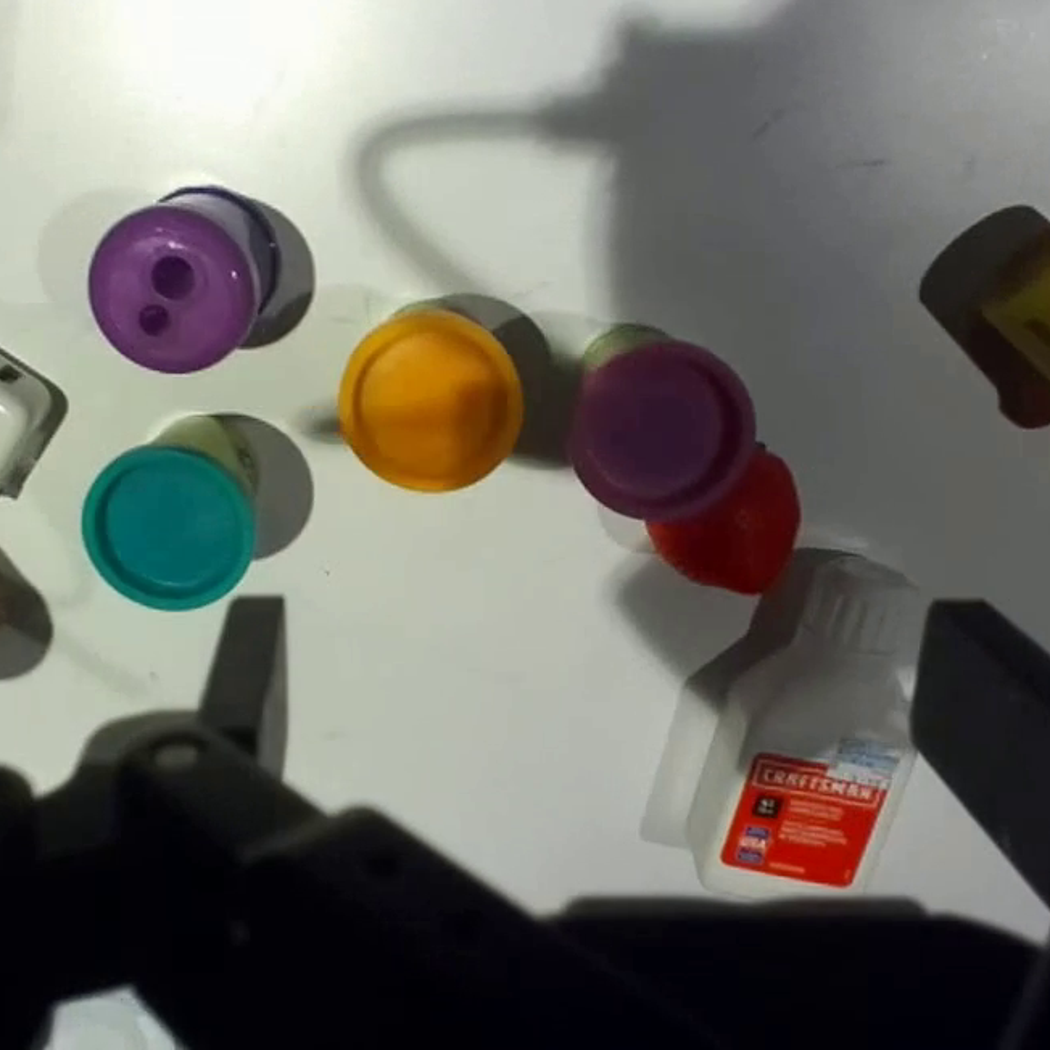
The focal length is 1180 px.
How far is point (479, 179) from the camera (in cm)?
35.6
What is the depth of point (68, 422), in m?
0.391
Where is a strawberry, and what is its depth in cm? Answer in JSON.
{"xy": [741, 533], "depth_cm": 33.9}
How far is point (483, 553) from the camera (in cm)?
39.8
